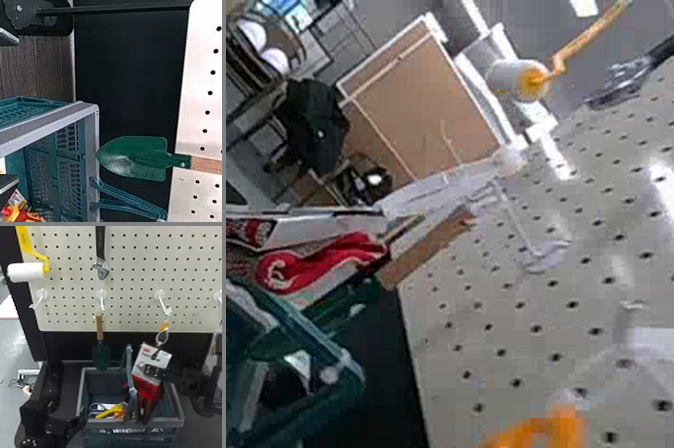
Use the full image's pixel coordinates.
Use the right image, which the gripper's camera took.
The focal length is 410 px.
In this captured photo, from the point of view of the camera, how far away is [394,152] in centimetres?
359.0

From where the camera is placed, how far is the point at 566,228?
384 millimetres

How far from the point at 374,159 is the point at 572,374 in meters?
3.45

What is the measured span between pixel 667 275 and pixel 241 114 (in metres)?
3.54

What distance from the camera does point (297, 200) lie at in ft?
10.75

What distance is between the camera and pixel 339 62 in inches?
181.49

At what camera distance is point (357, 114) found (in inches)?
133.35

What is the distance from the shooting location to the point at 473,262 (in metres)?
0.44

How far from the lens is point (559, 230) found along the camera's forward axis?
39.0cm

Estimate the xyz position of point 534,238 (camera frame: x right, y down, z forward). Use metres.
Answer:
(0.080, 0.014, 0.402)

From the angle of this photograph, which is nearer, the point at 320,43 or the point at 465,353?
the point at 465,353

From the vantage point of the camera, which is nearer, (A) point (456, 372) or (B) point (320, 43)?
(A) point (456, 372)

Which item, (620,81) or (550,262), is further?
(550,262)

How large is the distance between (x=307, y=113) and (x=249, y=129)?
627 mm

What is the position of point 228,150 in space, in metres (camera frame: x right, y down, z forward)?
(-1.637, -0.547, 2.838)

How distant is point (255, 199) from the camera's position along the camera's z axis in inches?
109.50

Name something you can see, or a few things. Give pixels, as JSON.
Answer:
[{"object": "gloves", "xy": [316, 266]}]

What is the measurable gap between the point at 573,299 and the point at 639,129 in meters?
0.21
